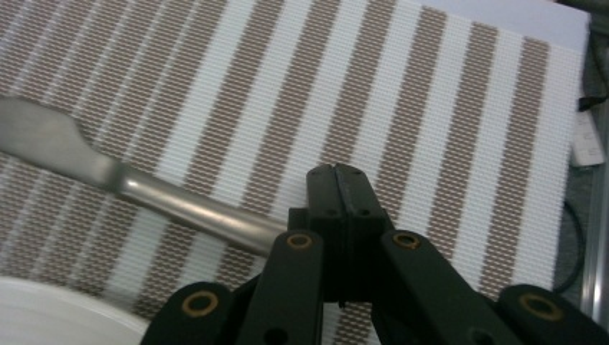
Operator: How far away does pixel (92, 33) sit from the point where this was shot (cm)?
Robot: 12.5 cm
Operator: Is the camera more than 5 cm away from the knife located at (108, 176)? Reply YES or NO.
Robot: YES
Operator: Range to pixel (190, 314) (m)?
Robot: 0.053 m
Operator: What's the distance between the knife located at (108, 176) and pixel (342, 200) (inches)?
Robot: 3.4 in
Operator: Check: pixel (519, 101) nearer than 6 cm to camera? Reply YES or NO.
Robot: NO
